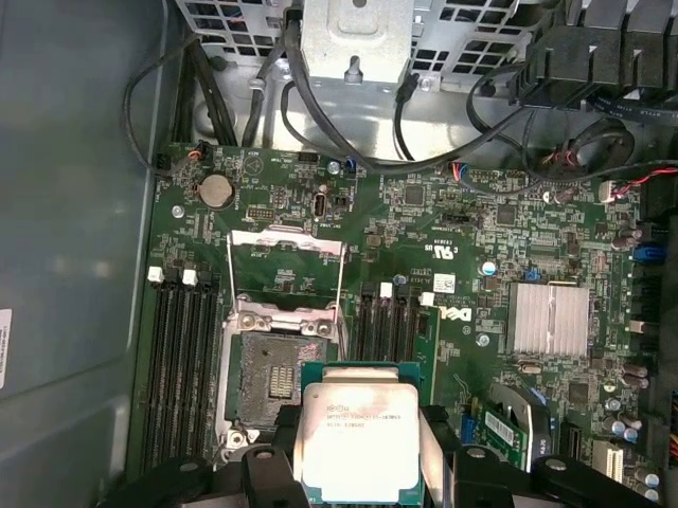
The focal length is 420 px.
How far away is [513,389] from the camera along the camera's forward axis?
21.0cm

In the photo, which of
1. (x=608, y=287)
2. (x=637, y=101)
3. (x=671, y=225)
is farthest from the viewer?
(x=608, y=287)

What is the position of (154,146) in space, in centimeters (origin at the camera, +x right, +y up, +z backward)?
(-11.3, 7.0, -25.9)

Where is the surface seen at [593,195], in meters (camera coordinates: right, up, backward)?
(0.162, 0.040, -0.263)

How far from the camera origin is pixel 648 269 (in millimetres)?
250

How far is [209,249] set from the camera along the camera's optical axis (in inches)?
10.28

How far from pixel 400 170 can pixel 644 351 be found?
0.19 metres

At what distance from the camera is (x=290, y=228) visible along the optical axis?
0.26 meters

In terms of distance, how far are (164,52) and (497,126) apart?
209 mm

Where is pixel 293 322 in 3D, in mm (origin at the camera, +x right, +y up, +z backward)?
(-25, -38, -252)

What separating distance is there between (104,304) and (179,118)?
0.13 m

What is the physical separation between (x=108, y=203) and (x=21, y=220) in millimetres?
63

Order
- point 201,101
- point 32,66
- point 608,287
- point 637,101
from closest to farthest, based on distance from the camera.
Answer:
point 32,66 → point 637,101 → point 608,287 → point 201,101

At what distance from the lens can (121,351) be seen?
244mm

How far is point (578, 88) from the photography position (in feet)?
0.65

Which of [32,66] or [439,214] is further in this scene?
[439,214]

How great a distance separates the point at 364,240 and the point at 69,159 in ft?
0.52

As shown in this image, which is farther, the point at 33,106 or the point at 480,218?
the point at 480,218

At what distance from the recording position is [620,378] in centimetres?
25.6

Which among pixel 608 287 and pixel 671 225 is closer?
pixel 671 225

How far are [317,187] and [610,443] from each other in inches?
9.27

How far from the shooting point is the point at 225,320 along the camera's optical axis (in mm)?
257

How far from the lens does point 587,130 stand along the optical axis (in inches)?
9.69
